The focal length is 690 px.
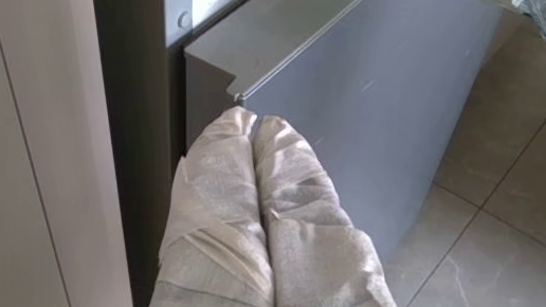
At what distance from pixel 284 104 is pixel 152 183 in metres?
0.132

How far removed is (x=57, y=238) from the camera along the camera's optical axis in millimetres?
466

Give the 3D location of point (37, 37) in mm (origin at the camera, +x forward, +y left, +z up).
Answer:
(353, 124, 61)

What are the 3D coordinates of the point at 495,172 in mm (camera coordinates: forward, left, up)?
(1496, -459, -39)

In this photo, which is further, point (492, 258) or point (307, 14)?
point (492, 258)

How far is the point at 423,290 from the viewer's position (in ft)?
4.254

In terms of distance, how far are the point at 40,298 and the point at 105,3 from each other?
21.7cm

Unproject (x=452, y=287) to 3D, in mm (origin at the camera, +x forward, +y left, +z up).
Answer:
(1307, -327, -247)

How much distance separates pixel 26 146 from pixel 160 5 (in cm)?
11.5

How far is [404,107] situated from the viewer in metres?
0.785

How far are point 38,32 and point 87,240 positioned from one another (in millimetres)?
201

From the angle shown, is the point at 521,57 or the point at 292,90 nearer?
the point at 292,90

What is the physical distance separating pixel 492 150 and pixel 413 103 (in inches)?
31.11

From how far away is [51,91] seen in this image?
15.18 inches

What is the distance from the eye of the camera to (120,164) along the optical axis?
53.2 cm

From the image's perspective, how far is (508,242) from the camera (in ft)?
4.537

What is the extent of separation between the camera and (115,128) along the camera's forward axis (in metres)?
0.499

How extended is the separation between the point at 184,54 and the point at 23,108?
110mm

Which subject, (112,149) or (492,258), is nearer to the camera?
(112,149)

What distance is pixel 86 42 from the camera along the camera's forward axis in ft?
1.292

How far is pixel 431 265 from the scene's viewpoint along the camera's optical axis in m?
1.332
